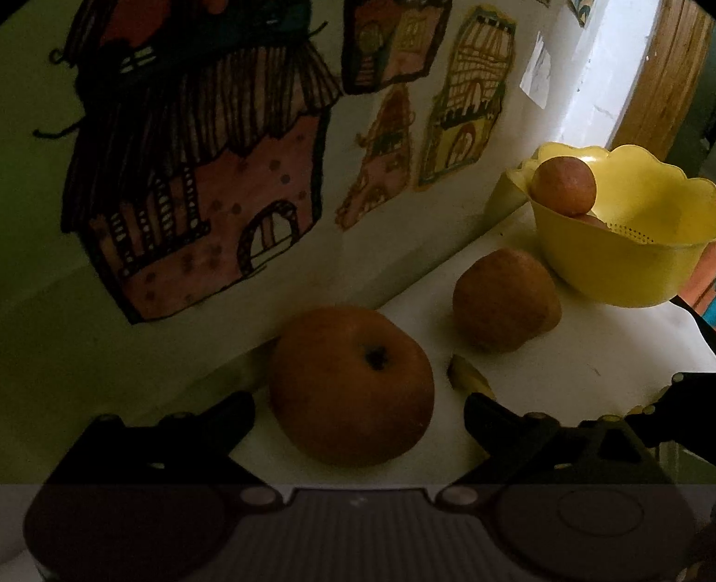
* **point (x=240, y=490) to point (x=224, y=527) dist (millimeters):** 12
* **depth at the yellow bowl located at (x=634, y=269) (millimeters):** 188
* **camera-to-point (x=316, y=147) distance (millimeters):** 100
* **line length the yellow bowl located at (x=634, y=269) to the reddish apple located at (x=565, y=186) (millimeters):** 93
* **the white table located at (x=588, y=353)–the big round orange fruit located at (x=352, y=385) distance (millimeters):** 215
